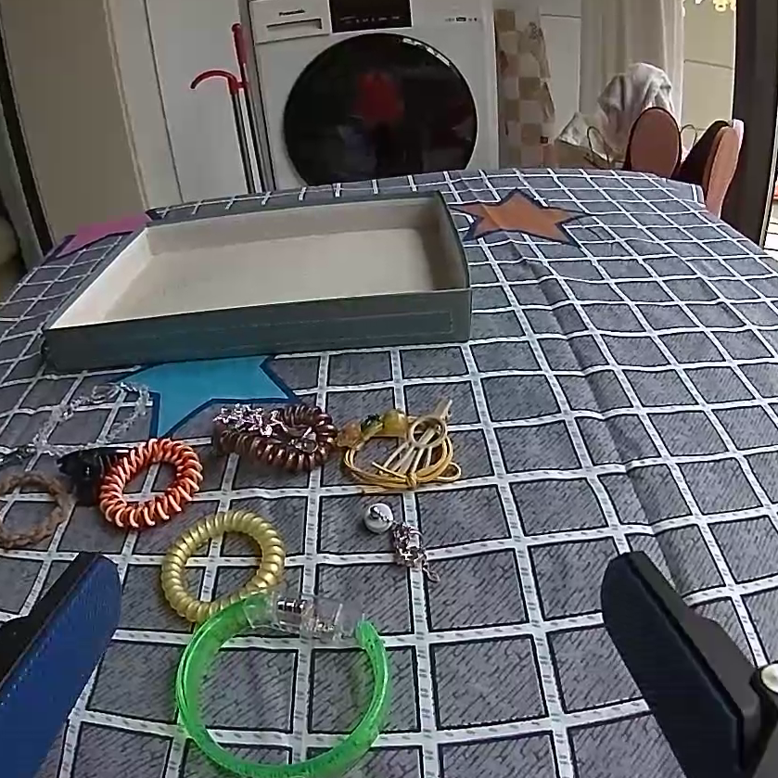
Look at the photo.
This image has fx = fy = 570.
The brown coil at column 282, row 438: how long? 5.9 centimetres
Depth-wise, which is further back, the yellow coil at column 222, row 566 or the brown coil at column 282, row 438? the brown coil
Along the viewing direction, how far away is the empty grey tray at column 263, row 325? 34.6 centimetres
